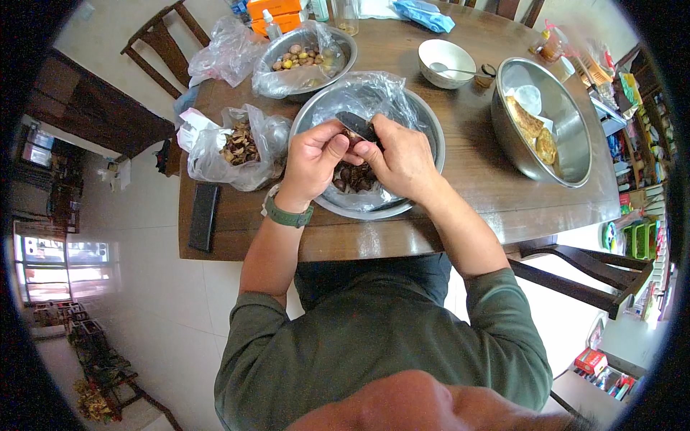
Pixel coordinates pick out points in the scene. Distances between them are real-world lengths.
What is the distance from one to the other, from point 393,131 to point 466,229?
18.0cm

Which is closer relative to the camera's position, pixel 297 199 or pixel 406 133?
pixel 406 133

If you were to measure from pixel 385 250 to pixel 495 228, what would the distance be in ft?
0.81

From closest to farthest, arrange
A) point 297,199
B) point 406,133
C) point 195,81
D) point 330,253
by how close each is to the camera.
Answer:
1. point 406,133
2. point 297,199
3. point 330,253
4. point 195,81

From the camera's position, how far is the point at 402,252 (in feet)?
1.37

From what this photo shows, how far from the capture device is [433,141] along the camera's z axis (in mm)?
347

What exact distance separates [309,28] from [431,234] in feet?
1.81

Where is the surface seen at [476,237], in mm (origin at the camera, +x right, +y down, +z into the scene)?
(201, 39, 298)

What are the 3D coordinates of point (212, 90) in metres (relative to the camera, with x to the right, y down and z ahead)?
(-0.416, -0.380, 0.511)

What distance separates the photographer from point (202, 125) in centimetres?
40.7

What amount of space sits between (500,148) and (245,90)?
26.34 inches

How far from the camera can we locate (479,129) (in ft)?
1.33

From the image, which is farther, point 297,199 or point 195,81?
point 195,81

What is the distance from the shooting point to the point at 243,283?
367mm

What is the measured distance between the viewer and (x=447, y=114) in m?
0.42

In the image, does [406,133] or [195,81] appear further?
[195,81]

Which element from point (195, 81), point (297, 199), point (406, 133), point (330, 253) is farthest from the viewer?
point (195, 81)

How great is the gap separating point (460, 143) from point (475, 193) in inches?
4.34

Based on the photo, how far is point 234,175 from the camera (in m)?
0.34

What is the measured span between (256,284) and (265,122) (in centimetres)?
29.5

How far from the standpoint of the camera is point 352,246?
1.351 ft

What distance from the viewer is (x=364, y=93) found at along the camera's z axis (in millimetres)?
381

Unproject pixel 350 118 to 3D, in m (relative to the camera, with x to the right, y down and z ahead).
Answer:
(0.004, -0.104, 0.228)
